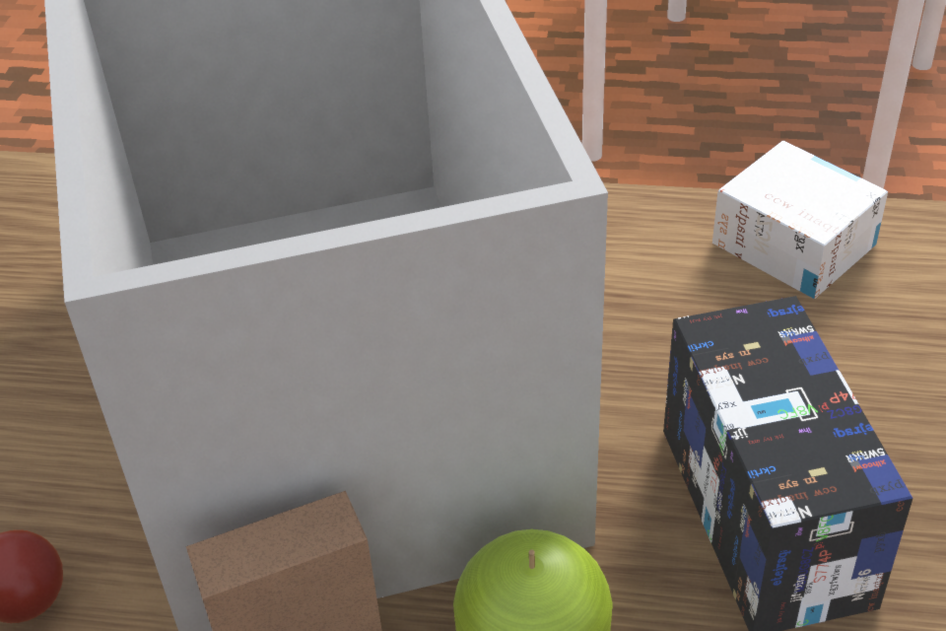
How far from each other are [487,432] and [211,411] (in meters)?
0.120

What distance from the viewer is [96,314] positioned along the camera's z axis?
48.1 cm

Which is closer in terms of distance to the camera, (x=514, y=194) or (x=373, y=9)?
(x=514, y=194)

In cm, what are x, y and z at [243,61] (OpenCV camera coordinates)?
(-12.9, -14.3, 76.1)

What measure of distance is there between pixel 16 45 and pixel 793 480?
186.4 centimetres

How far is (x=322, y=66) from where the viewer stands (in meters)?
0.777

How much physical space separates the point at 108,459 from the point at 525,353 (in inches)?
10.66

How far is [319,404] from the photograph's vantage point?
54.2 cm

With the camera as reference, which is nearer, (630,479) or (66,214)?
(66,214)

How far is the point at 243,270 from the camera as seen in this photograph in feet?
1.591

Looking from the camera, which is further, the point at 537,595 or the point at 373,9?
the point at 373,9

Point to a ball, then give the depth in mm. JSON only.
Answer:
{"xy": [28, 576], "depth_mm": 615}

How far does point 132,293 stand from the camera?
47.9 cm

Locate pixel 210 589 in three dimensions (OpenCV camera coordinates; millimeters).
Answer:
(-104, 108, 535)

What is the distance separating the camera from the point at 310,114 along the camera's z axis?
2.614ft

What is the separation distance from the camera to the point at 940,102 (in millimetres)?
1945

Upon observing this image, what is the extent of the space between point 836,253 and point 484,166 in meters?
0.221

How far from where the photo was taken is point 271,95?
2.561ft
